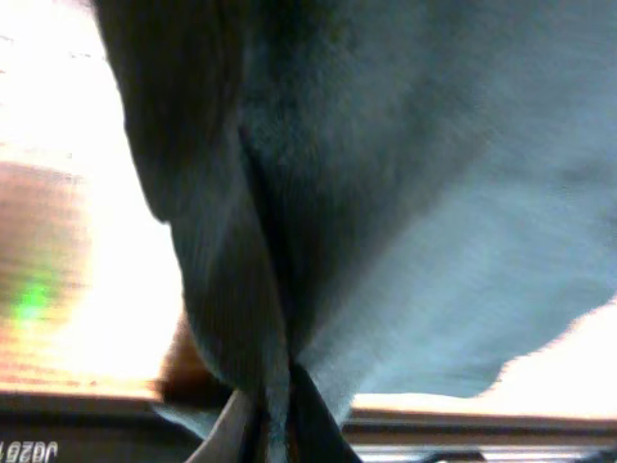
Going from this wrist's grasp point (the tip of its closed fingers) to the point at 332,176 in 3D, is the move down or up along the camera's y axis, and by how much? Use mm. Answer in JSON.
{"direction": "up", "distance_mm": 48}

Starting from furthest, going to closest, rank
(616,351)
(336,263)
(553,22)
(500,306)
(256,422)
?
1. (616,351)
2. (500,306)
3. (336,263)
4. (553,22)
5. (256,422)

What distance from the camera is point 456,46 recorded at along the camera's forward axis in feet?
0.282

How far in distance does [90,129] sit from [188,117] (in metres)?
0.020

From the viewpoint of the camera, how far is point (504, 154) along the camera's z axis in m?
0.108

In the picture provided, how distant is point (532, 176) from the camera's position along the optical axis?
0.115 metres

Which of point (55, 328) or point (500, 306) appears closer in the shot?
point (55, 328)

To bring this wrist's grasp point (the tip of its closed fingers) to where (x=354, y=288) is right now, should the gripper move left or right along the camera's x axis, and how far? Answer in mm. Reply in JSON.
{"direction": "right", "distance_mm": 21}

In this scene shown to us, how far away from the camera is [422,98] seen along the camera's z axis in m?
0.094

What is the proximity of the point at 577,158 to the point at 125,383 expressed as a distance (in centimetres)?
17.4

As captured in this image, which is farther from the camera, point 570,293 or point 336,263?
point 570,293

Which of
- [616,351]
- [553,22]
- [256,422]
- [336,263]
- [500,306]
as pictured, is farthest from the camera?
[616,351]

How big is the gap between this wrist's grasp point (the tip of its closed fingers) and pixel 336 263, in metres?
0.039

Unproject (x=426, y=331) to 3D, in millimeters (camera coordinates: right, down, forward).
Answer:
(46, 39, 167)

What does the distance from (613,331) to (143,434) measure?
21.5 centimetres

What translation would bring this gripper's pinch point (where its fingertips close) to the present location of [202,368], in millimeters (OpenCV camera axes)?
(-36, 22, 72)

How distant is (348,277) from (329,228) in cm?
2.0

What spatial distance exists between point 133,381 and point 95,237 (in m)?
0.086

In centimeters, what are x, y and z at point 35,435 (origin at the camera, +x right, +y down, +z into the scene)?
(-9.9, 7.4, 14.3)

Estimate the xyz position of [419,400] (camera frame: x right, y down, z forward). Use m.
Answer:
(0.061, 0.093, 0.233)

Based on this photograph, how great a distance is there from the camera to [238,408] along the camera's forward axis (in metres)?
0.068

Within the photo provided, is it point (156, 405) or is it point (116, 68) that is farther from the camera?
point (156, 405)

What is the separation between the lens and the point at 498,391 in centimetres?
24.0

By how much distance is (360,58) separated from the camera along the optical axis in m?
0.084

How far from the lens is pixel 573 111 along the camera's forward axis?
10.1cm

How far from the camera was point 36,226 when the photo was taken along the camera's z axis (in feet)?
0.323

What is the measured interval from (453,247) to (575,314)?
9.0 cm
